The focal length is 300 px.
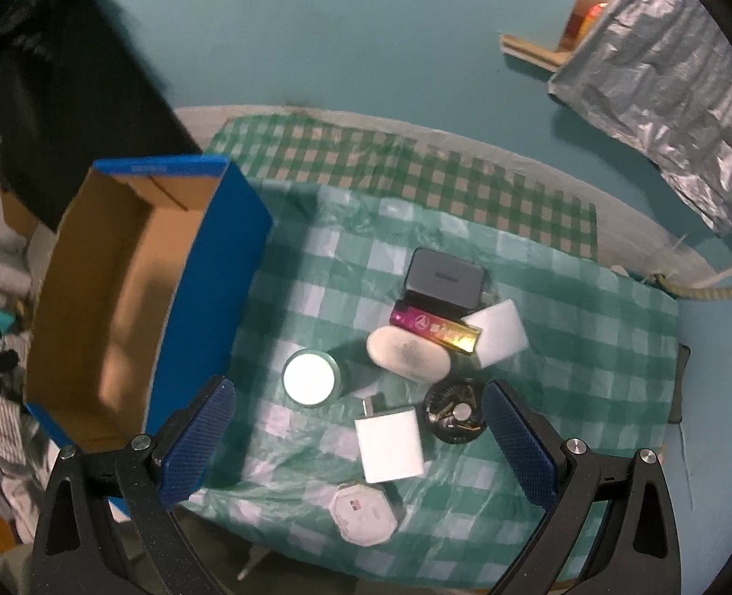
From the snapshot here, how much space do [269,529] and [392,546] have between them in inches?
4.87

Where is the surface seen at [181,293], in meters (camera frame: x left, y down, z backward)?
(0.126, -0.003, -0.178)

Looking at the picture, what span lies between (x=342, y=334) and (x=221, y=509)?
9.20 inches

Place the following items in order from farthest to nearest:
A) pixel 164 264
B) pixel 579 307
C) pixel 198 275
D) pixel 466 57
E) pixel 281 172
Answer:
pixel 281 172
pixel 466 57
pixel 164 264
pixel 579 307
pixel 198 275

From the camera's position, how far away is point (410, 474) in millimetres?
215

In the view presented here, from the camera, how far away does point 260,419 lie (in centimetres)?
25.8

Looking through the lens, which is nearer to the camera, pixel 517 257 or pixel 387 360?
pixel 387 360

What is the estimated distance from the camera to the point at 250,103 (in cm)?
72.1

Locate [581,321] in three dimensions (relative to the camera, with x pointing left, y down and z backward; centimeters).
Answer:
(-23.2, 2.6, -26.3)

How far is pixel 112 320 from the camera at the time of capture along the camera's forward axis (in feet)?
0.94

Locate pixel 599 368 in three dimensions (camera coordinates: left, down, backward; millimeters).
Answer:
(-257, 77, -249)

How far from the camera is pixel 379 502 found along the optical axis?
217 mm

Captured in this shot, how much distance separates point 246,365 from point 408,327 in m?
0.16

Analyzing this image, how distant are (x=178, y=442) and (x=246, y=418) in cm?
21.7

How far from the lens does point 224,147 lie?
752 mm

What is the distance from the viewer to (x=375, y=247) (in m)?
0.29

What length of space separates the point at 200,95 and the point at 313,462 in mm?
1039

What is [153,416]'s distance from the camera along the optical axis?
0.523 ft

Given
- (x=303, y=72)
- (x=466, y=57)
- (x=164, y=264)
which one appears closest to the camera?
(x=164, y=264)

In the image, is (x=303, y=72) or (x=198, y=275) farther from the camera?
(x=303, y=72)

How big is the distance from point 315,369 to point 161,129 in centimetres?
109.6

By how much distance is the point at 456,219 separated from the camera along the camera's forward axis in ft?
0.97

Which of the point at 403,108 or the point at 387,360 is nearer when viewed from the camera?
the point at 387,360
